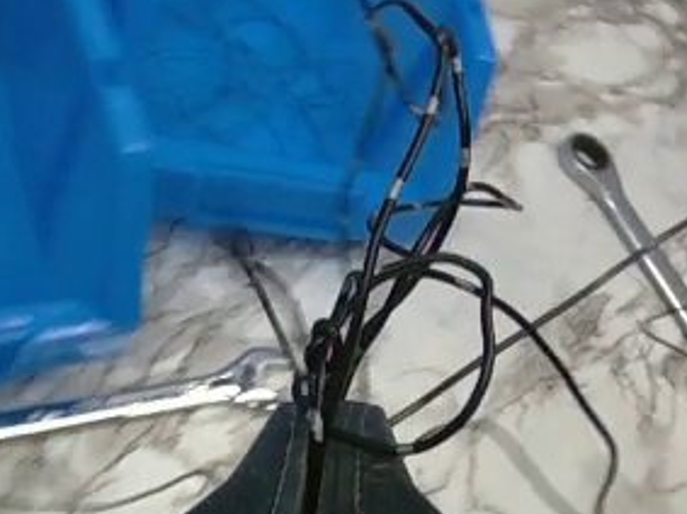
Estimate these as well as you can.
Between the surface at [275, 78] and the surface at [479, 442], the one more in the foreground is the surface at [479, 442].
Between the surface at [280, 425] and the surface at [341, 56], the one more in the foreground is the surface at [280, 425].
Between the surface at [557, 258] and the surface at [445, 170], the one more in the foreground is the surface at [445, 170].
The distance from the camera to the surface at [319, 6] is 54 cm.
